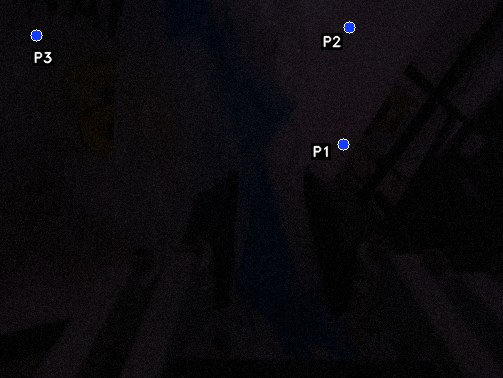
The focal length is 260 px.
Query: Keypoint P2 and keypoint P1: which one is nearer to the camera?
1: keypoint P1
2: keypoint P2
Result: 2
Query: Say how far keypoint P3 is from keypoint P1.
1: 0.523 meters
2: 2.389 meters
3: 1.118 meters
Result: 1
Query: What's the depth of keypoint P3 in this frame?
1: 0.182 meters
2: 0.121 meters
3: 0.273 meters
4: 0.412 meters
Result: 1
